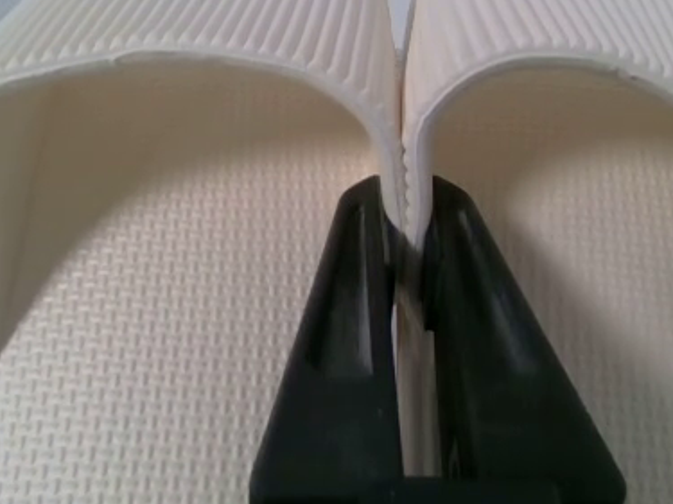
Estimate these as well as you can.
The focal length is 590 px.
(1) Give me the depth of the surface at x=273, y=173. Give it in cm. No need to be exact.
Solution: approx. 22 centimeters
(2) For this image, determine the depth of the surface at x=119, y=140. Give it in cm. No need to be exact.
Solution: approx. 22 centimeters
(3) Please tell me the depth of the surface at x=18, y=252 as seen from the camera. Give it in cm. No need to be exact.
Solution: approx. 20 centimeters
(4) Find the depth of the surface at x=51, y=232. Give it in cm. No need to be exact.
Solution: approx. 21 centimeters
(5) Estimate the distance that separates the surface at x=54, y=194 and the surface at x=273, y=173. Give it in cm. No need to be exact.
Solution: approx. 8 centimeters
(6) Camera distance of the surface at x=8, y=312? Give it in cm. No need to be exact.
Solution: approx. 19 centimeters
